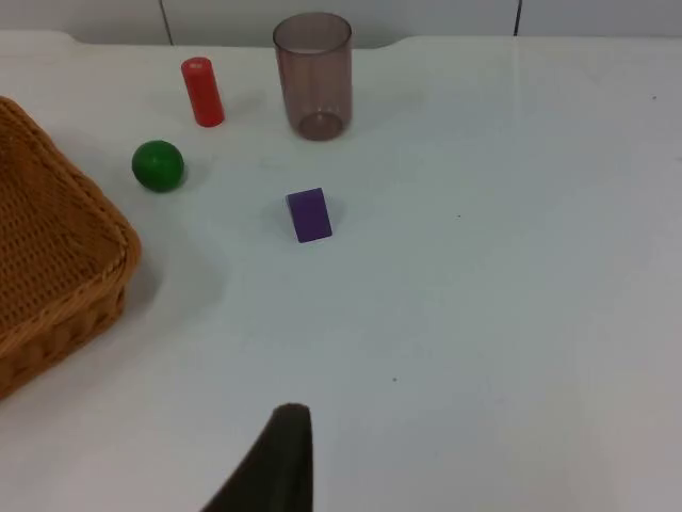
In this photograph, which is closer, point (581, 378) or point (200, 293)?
point (581, 378)

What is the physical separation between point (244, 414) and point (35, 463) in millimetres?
134

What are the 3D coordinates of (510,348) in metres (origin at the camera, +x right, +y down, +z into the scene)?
(0.120, 0.052, 0.457)

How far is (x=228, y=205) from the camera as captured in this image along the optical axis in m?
0.576

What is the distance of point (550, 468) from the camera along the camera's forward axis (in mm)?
397

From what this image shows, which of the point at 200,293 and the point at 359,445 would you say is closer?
the point at 359,445

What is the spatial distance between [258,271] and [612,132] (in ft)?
1.185

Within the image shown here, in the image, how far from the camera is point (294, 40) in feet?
1.969

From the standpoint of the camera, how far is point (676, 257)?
19.94 inches

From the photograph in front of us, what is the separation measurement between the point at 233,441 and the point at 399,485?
0.358 ft

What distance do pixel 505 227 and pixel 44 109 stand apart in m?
0.495

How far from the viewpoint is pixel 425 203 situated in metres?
0.564

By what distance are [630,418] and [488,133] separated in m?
0.312

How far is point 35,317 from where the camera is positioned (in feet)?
1.368

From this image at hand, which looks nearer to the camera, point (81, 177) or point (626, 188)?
point (81, 177)

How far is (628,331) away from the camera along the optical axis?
1.516ft

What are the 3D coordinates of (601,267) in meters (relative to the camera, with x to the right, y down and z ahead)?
(0.202, -0.006, 0.504)

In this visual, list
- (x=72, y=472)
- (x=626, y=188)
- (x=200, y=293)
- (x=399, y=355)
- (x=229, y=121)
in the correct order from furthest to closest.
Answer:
(x=229, y=121)
(x=626, y=188)
(x=200, y=293)
(x=399, y=355)
(x=72, y=472)

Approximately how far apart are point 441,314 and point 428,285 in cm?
3.0

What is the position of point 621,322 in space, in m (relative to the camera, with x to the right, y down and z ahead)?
(0.201, 0.034, 0.467)

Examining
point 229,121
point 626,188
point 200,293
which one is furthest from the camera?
point 229,121

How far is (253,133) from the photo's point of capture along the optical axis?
2.122ft

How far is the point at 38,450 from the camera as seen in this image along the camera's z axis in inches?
16.68
